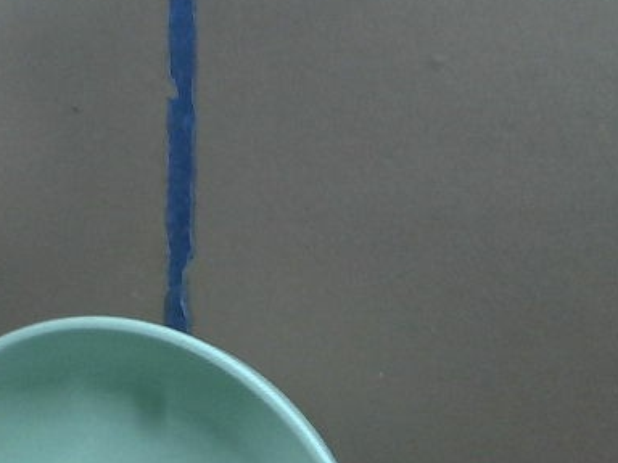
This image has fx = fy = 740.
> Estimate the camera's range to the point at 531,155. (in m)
Close to 0.218 m.
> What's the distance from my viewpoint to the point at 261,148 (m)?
Its depth is about 0.232 m.
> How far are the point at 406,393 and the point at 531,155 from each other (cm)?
Close to 7.7 cm.
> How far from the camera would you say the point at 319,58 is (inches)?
9.0 in or so.
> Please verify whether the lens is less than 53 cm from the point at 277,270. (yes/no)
Yes
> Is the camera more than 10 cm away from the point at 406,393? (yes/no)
Yes
